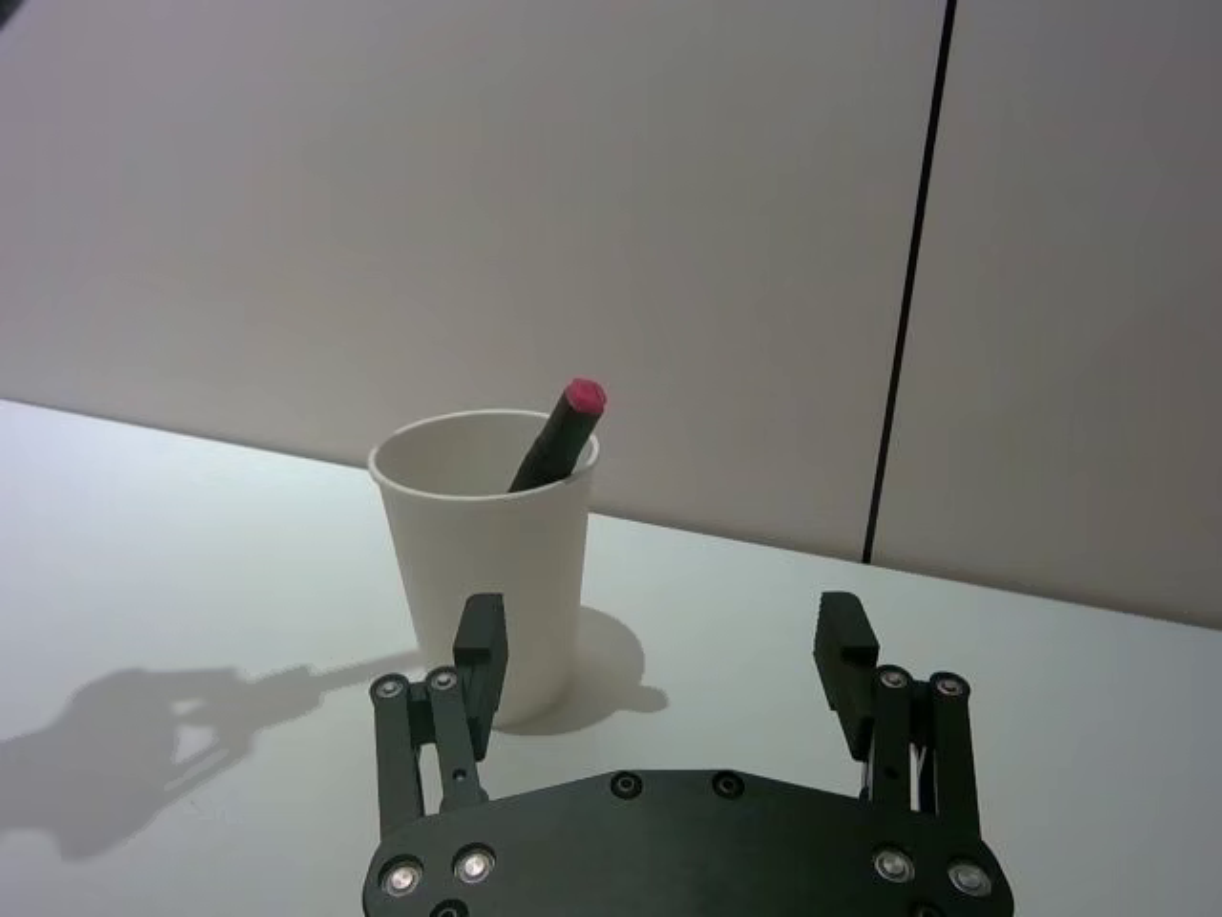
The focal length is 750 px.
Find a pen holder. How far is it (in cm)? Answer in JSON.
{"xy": [468, 535], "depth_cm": 26.2}
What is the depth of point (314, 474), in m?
0.536
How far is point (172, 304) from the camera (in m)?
0.556
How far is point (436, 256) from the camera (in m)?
0.460
